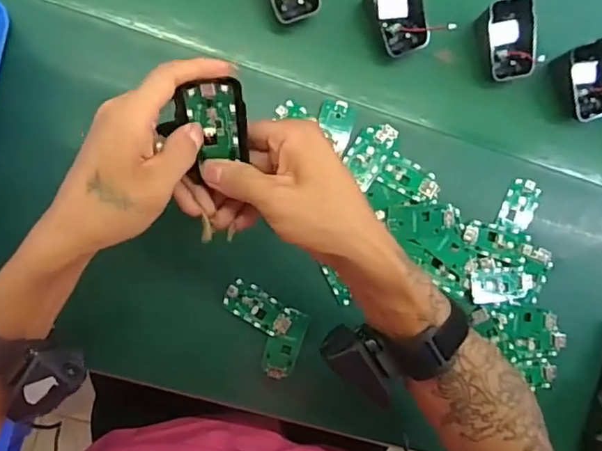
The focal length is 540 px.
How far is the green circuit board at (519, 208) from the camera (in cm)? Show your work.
Opposite edges: (530, 179), (510, 229)
Real size ≈ 5.1 cm
Size in pixels = √((530 - 510)² + (229 - 179)²) = 54 px
Distance from the camera = focal length · real size / size in pixels = 540 · 5.1 / 54 = 51.0 cm
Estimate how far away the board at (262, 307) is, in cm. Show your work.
Opposite edges: (226, 288), (292, 328)
Real size ≈ 7.0 cm
Size in pixels = √((292 - 226)² + (328 - 288)²) = 77 px
Distance from the camera = focal length · real size / size in pixels = 540 · 7.0 / 77 = 49.1 cm
